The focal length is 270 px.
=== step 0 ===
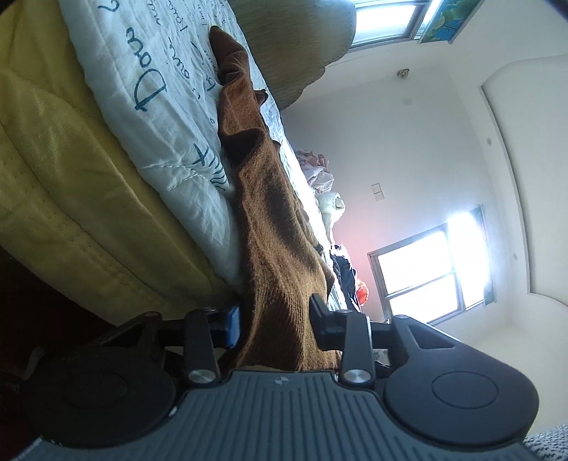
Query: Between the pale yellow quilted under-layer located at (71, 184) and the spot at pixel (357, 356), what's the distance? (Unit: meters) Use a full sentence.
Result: Going straight from the pale yellow quilted under-layer located at (71, 184) to the spot at pixel (357, 356) covers 0.109 m.
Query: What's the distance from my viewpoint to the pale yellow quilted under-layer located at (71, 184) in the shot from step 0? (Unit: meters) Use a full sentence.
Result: The pale yellow quilted under-layer located at (71, 184) in the shot from step 0 has a depth from the camera of 0.070 m.
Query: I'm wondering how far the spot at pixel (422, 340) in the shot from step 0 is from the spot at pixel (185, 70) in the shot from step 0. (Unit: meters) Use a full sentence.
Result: A straight line from the spot at pixel (185, 70) in the shot from step 0 to the spot at pixel (422, 340) in the shot from step 0 would be 0.191 m long.
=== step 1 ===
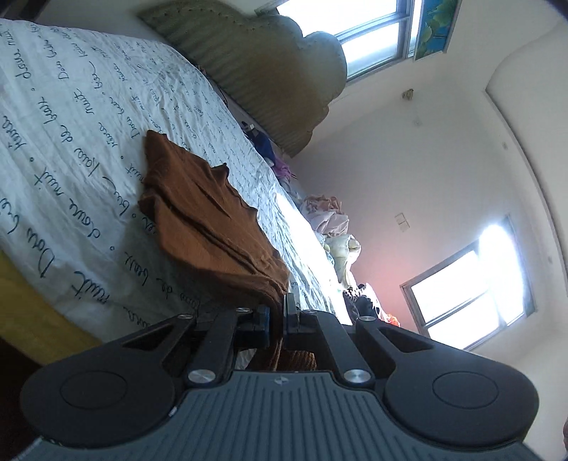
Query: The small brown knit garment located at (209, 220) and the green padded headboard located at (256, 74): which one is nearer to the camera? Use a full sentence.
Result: Of the small brown knit garment located at (209, 220) and the green padded headboard located at (256, 74), the one in front from the camera's view is the small brown knit garment.
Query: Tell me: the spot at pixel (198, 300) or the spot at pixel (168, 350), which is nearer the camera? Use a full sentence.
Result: Of the spot at pixel (198, 300) and the spot at pixel (168, 350), nearest the camera position is the spot at pixel (168, 350).
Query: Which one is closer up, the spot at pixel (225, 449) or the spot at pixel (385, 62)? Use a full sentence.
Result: In this photo, of the spot at pixel (225, 449) and the spot at pixel (385, 62), the one closer to the camera is the spot at pixel (225, 449).
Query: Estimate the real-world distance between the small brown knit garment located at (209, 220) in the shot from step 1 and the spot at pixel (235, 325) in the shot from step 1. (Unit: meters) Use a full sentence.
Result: The distance of the small brown knit garment located at (209, 220) in the shot from step 1 from the spot at pixel (235, 325) in the shot from step 1 is about 0.356 m.
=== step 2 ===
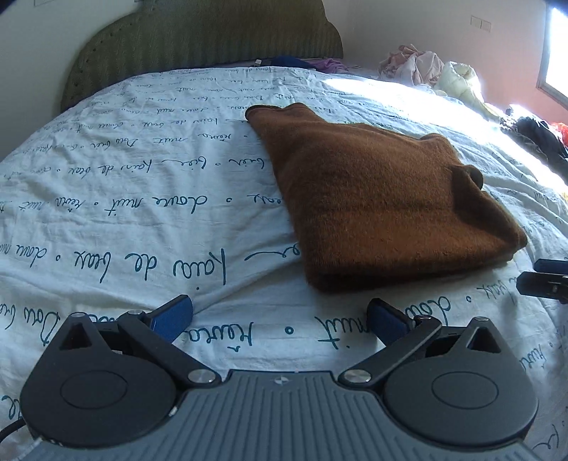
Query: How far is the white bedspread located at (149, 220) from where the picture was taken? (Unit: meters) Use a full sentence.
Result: From where the picture was taken, the white bedspread located at (149, 220) is about 0.187 m away.
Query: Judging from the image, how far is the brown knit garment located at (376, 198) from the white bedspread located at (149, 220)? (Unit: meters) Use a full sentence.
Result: Measured point to point, the brown knit garment located at (376, 198) and the white bedspread located at (149, 220) are 0.166 m apart.
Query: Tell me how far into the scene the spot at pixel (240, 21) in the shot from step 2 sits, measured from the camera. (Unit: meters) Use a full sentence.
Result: The distance from the camera to the spot at pixel (240, 21) in the shot from step 2 is 1.035 m.
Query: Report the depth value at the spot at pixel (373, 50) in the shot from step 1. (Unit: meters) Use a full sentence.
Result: Measured from the camera, the spot at pixel (373, 50) in the shot from step 1 is 1.556 m away.
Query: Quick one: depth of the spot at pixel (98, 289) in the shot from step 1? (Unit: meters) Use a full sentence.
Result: From the look of it, the spot at pixel (98, 289) in the shot from step 1 is 0.190 m from the camera.
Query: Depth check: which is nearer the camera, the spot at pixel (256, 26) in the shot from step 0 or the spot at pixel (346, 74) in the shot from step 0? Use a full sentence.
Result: Between the spot at pixel (346, 74) in the shot from step 0 and the spot at pixel (256, 26) in the shot from step 0, the nearer to the camera turns out to be the spot at pixel (256, 26) in the shot from step 0.
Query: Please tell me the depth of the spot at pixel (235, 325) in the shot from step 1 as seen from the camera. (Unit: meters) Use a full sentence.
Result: In camera coordinates, the spot at pixel (235, 325) in the shot from step 1 has a depth of 0.094 m.
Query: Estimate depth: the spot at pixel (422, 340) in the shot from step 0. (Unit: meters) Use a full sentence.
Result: In camera coordinates, the spot at pixel (422, 340) in the shot from step 0 has a depth of 0.074 m.
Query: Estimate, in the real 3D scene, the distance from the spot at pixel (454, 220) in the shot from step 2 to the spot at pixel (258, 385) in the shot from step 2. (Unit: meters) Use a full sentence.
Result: From the spot at pixel (454, 220) in the shot from step 2 to the spot at pixel (258, 385) in the shot from step 2 it is 0.187 m.
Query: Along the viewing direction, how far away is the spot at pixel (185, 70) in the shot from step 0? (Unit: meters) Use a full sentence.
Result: From the look of it, the spot at pixel (185, 70) in the shot from step 0 is 0.138 m from the camera.
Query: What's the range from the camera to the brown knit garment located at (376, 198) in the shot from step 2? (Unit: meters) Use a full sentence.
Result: From the lens, the brown knit garment located at (376, 198) in the shot from step 2 is about 0.164 m away.
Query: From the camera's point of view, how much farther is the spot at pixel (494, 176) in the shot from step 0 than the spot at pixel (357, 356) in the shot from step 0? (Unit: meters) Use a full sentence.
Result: From the camera, the spot at pixel (494, 176) in the shot from step 0 is more distant than the spot at pixel (357, 356) in the shot from step 0 by 2.153 m.
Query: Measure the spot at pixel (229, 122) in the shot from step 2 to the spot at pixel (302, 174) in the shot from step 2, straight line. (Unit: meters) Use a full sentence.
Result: Measured in 3D, the distance from the spot at pixel (229, 122) in the shot from step 2 to the spot at pixel (302, 174) in the shot from step 2 is 0.224 m.
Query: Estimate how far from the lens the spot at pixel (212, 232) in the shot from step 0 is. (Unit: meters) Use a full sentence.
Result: The range from the camera to the spot at pixel (212, 232) in the shot from step 0 is 0.129 m.
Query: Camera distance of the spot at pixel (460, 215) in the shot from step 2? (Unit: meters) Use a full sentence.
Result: Along the camera's viewing axis, the spot at pixel (460, 215) in the shot from step 2 is 0.178 m out.
